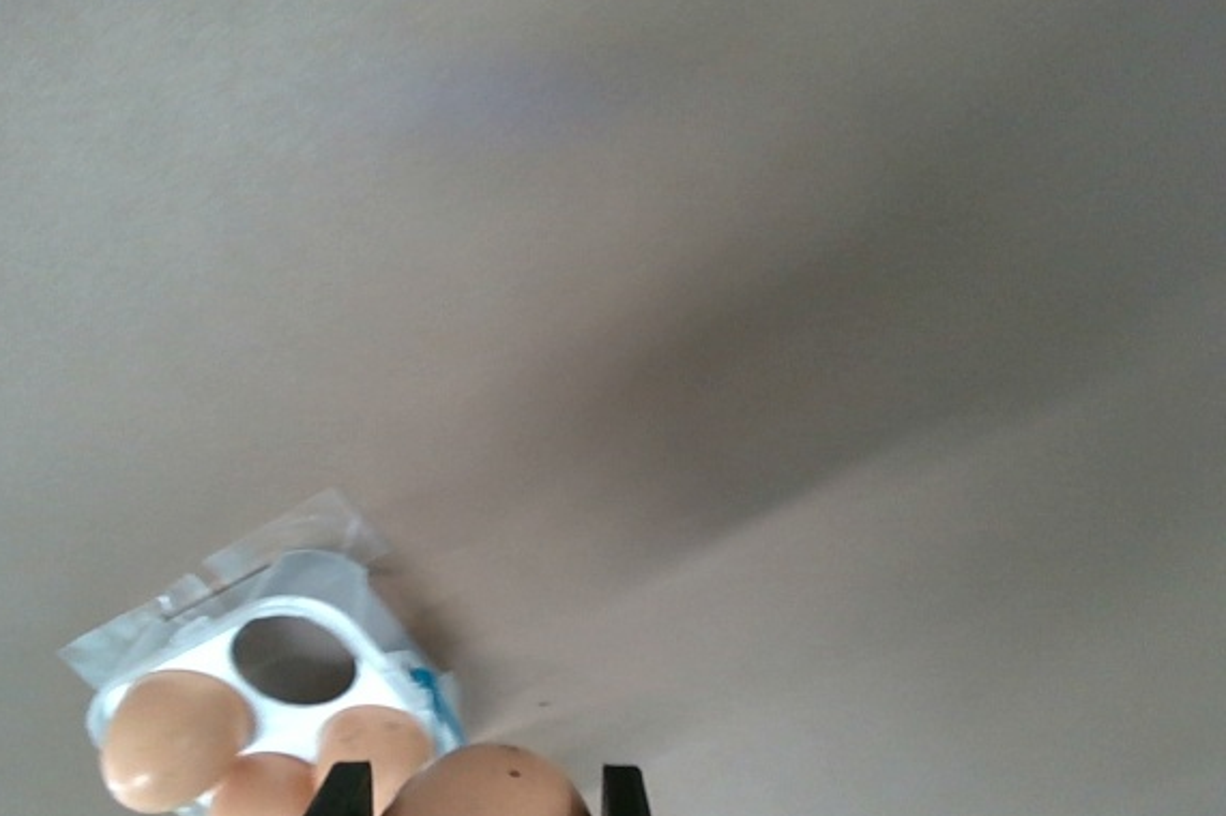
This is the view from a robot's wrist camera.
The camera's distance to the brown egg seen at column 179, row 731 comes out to 25.9 cm.
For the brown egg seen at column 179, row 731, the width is 3.8 cm.
